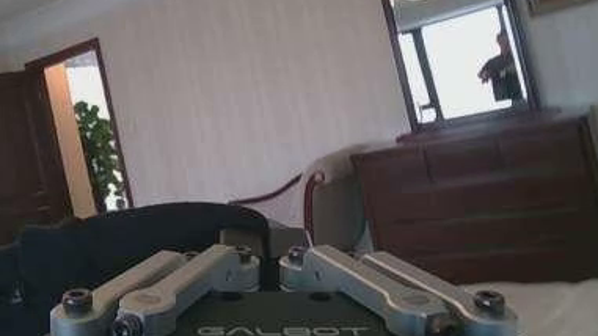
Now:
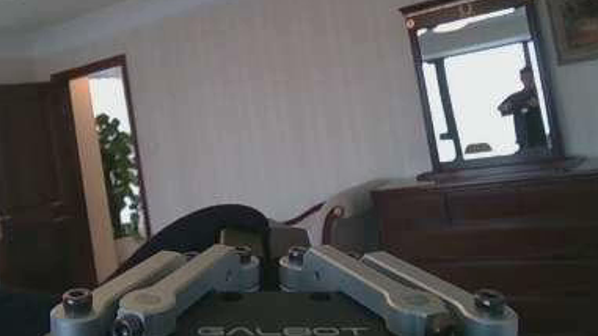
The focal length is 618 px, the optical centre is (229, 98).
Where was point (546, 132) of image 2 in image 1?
[522, 86]
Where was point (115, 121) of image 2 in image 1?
[94, 108]
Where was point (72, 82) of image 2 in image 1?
[48, 70]
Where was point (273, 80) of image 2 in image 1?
[249, 53]
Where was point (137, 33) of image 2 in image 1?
[109, 15]
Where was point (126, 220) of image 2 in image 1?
[111, 207]
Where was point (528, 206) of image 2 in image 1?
[506, 159]
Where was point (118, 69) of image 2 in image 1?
[92, 54]
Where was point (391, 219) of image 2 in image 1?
[372, 182]
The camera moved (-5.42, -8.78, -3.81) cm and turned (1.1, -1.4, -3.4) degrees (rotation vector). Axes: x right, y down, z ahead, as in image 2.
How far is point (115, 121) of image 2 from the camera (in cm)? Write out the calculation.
Same point in image 1: (94, 108)
Lens distortion: small
Corrected for the turn = (94, 108) rotated by (-1.1, 1.4, 3.4) degrees = (109, 112)
Disparity in y = 112 - 121 = -9 px, too small to triangulate
Depth ≈ 611.8 cm
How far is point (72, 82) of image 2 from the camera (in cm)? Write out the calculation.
Same point in image 1: (48, 70)
Lens distortion: small
Corrected for the turn = (48, 70) rotated by (-1.1, 1.4, 3.4) degrees = (66, 72)
Disparity in y = 72 - 82 = -10 px
Pixels from centre = 72 - 98 = -26 px
Depth = (focal length × move down - pixels from centre × move ahead) / disparity = (618 × (-8.78) - (-26) × (-3.81)) / (-10) = (-5426.04 - 99.06) / (-10) = -5525.1 / (-10) = 552.5 cm
